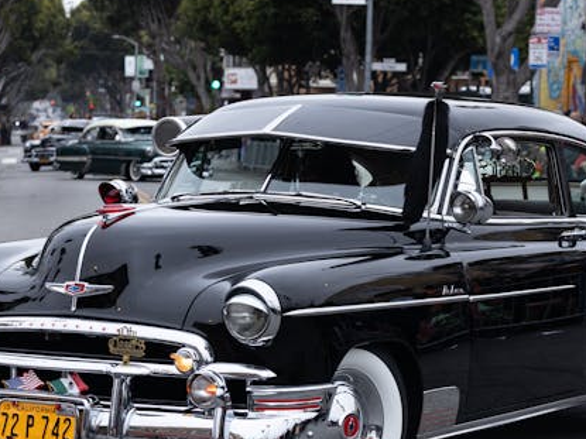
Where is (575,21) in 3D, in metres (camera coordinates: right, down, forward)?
(8.36, -5.85, 49.37)

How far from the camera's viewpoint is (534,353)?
730 cm

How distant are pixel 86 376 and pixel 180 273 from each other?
521 millimetres

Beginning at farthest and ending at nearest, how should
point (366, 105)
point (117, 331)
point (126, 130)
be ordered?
1. point (126, 130)
2. point (366, 105)
3. point (117, 331)

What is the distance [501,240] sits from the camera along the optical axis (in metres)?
7.35

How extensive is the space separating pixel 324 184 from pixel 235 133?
60 cm

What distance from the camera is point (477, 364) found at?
6924mm

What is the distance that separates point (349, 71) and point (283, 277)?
48545mm

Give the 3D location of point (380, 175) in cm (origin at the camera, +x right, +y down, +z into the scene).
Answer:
(38, -19, 721)

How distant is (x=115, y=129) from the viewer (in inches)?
1760

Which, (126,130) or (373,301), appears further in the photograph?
(126,130)

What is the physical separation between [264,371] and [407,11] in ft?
155

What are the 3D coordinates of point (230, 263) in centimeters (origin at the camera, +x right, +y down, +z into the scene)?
(-24, 17, 637)

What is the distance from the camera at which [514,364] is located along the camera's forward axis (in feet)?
23.5

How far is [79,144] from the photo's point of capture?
43.8 meters

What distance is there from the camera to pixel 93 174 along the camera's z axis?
45.2 metres

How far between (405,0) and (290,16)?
5.80 m

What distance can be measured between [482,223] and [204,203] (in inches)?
47.5

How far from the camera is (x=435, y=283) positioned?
22.1 feet

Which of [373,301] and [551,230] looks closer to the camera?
[373,301]

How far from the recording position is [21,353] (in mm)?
6330

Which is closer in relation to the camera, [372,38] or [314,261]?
[314,261]

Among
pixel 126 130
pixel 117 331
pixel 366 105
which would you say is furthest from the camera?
pixel 126 130
